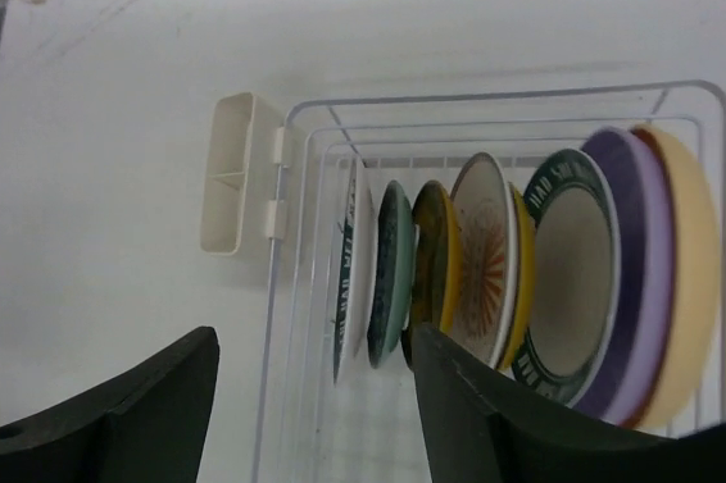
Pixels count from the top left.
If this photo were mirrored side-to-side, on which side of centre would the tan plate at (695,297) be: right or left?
left
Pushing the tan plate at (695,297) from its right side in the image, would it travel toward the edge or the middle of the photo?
the middle
